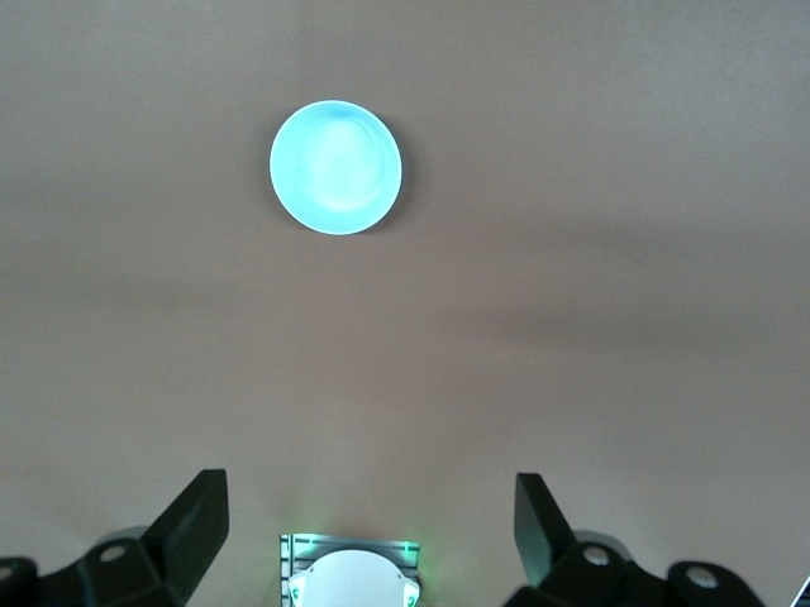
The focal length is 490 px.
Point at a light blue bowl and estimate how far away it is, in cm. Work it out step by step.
Position in the image: (337, 168)
Opposite edges: (336, 100), (336, 234)
Span in the image = 234 - 100 = 134 px
True span ≈ 12.2 cm
Depth = focal length × true span / span in the image = 490 × 12.2 / 134 = 44.6 cm
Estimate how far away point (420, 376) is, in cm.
57.5
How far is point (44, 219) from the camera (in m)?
0.50
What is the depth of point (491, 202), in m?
0.50
